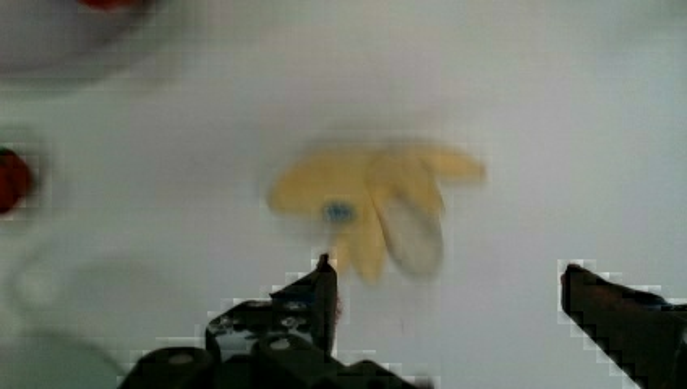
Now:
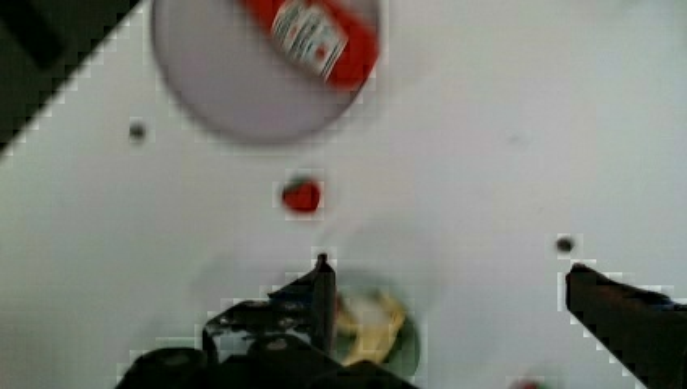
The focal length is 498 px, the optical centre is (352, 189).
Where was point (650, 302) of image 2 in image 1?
on the gripper
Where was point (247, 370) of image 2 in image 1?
on the gripper
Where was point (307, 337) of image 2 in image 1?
on the gripper
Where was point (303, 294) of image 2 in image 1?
on the gripper
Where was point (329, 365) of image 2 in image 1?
on the gripper
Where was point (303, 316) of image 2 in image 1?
on the gripper
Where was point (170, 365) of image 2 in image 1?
on the gripper
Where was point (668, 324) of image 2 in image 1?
on the gripper
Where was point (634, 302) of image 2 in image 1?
on the gripper
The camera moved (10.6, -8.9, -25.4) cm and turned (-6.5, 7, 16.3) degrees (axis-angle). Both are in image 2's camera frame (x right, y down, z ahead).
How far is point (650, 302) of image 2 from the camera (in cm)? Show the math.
Match in image 1: it moves with the camera, so can't triangulate
Depth ≈ 13.1 cm
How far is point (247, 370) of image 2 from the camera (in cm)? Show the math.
Match in image 1: it moves with the camera, so can't triangulate
Depth ≈ 10.0 cm
